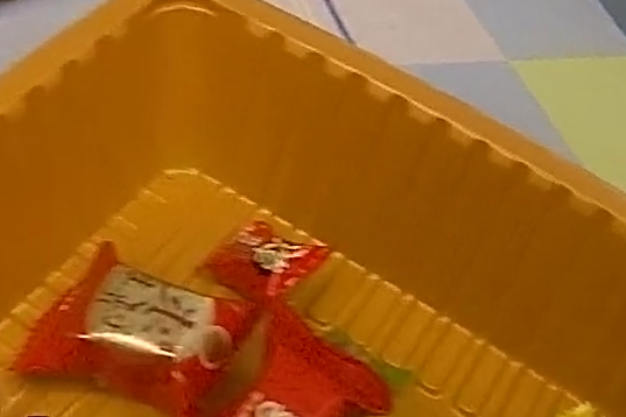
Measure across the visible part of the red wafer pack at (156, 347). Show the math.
True span ≈ 5.5 cm
Endpoints: (54, 303), (221, 375)
Span in the image = √((221 - 54)² + (375 - 303)²) = 182 px
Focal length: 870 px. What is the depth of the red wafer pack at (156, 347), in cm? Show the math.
Depth = focal length × true span / span in the image = 870 × 5.5 / 182 = 26.3 cm
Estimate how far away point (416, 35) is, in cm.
39.7
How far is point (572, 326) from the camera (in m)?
0.261
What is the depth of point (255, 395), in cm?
23.4
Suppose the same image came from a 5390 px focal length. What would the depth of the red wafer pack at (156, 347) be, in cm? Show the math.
Depth = focal length × true span / span in the image = 5390 × 5.5 / 182 = 162.9 cm
